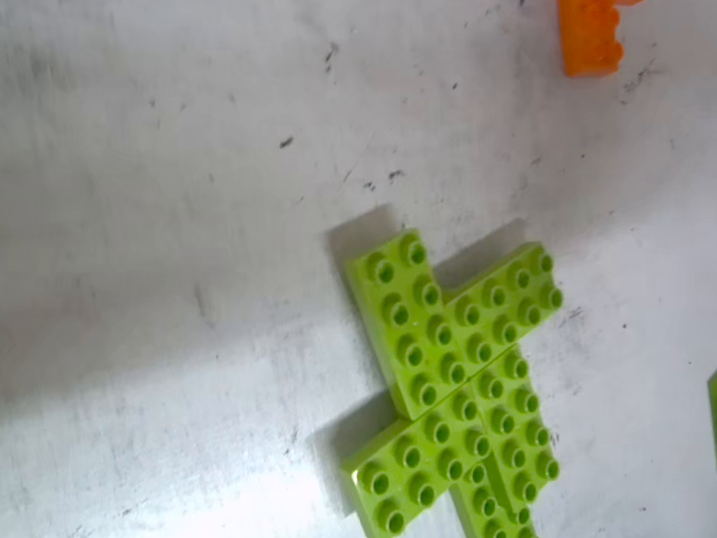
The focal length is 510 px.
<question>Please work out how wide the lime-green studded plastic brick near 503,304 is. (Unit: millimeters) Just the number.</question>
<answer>33</answer>
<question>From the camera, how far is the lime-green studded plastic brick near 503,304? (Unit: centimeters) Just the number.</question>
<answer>21.6</answer>
